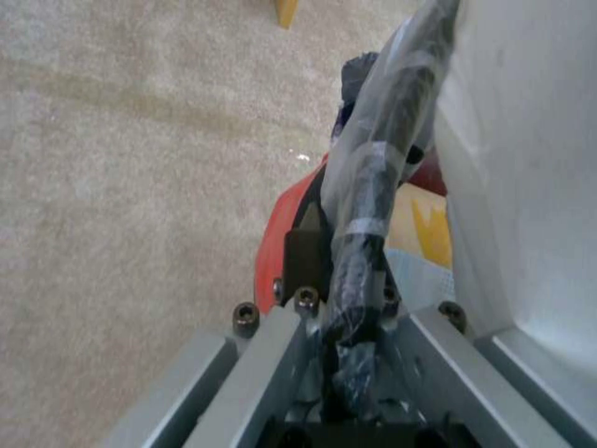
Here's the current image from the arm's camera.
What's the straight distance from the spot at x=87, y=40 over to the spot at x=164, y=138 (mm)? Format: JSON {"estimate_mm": 184}
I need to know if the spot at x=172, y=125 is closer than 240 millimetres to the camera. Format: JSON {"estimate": false}
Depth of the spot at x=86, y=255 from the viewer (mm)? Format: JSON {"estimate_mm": 386}
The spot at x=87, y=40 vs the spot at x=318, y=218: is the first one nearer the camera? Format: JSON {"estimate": false}
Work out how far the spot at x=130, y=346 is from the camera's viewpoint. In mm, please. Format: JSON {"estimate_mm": 367}
